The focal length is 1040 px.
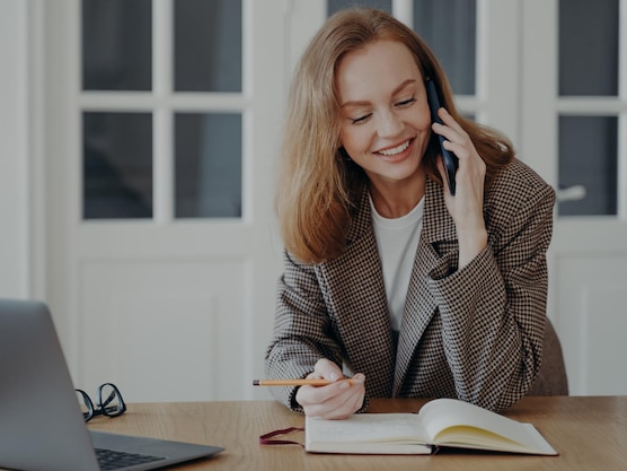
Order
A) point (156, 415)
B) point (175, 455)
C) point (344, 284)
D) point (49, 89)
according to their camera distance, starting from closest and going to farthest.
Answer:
point (175, 455), point (156, 415), point (344, 284), point (49, 89)

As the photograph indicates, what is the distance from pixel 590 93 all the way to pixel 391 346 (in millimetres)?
1752

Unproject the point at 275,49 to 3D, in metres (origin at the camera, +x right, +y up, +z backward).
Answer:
(-0.11, 0.55, -3.11)

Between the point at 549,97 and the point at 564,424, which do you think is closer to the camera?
the point at 564,424

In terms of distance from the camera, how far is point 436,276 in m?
1.80

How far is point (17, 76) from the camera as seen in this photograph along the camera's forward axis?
295 cm

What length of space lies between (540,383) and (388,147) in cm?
54

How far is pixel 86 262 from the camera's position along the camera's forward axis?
307 centimetres

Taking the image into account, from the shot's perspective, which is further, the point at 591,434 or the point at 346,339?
the point at 346,339

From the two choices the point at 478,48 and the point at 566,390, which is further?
the point at 478,48

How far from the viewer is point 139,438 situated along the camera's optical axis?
4.68 ft

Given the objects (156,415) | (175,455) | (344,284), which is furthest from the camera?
(344,284)

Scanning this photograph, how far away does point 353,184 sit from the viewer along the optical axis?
78.9 inches

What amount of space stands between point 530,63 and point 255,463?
2257mm

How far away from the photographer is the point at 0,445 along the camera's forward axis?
124 centimetres

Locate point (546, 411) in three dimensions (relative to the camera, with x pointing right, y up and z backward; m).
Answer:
(0.36, -0.27, -1.62)

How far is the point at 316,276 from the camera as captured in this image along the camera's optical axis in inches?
74.9

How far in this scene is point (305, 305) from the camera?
1.87 meters

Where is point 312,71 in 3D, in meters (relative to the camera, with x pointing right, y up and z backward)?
(0.00, 0.30, -1.90)

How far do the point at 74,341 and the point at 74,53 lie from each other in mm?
840

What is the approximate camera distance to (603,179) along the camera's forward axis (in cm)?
341

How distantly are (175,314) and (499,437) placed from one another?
1.86m

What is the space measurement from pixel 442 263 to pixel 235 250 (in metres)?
1.40
